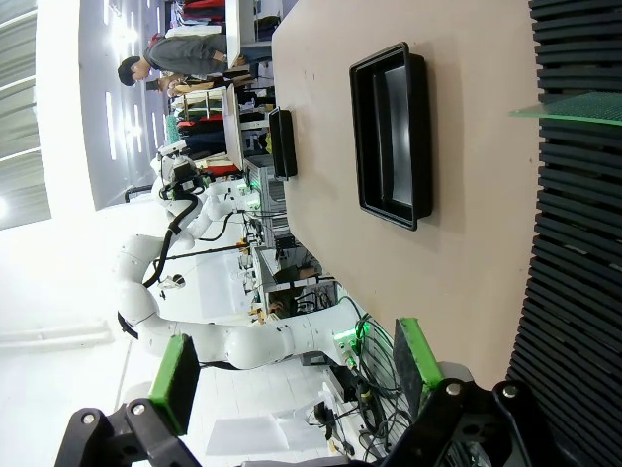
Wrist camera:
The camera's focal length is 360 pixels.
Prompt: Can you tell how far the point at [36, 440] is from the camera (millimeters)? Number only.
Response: 2328

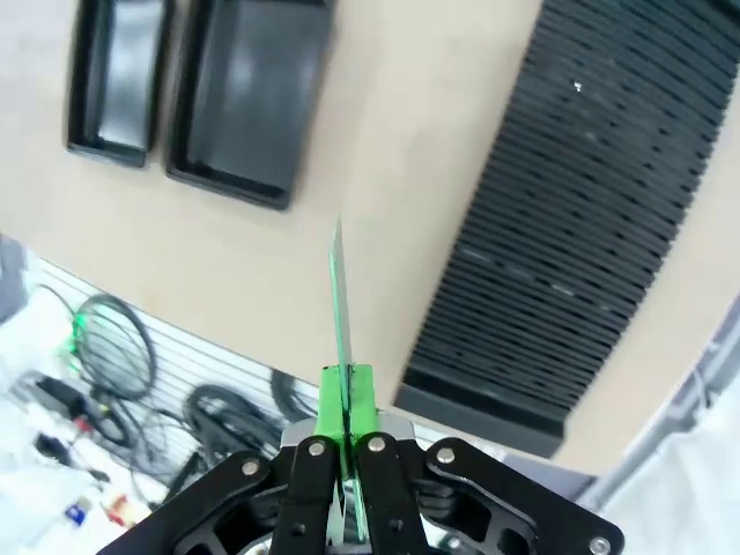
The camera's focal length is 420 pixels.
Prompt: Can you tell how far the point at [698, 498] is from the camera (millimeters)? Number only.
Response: 1003

